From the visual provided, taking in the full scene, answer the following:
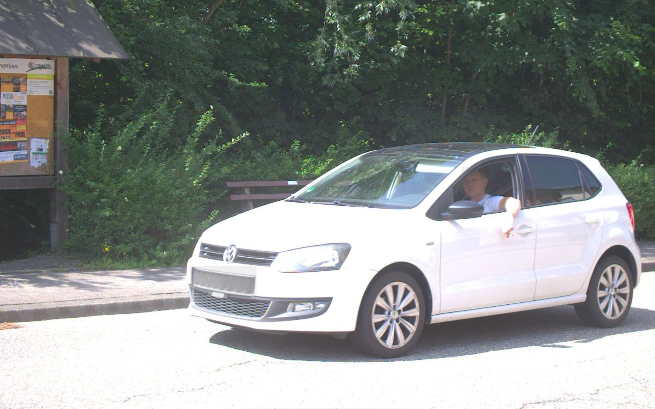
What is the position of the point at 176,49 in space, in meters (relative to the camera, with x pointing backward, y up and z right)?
(-15.44, 1.98, -1.96)

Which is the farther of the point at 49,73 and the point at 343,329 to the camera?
the point at 49,73

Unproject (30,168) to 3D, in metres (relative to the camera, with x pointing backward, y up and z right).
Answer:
(-11.77, 0.32, -2.97)

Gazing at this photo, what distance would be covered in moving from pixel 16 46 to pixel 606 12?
10720mm

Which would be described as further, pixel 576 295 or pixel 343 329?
pixel 576 295

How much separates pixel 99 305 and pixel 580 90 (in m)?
12.0

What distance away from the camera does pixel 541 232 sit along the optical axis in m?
8.58

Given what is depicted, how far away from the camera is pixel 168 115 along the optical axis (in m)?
14.5

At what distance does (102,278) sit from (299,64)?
7.85m

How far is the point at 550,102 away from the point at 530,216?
10.4 metres

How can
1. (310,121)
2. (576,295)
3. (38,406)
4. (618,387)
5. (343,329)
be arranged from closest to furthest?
(38,406), (618,387), (343,329), (576,295), (310,121)

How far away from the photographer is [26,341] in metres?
8.12

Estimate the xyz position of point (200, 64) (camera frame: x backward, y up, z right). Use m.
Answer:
(-14.88, 1.72, -1.59)

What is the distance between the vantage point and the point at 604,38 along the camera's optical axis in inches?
677

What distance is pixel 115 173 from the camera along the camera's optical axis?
1157 centimetres

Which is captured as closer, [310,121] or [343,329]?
[343,329]

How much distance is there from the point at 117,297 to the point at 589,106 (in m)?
11.2

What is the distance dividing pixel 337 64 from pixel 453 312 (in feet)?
33.1

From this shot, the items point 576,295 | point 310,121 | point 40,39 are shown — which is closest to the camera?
point 576,295

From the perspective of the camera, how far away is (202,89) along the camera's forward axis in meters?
14.9

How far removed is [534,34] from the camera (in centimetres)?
1999

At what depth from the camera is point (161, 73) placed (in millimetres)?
15849

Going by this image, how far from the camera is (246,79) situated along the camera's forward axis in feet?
56.4
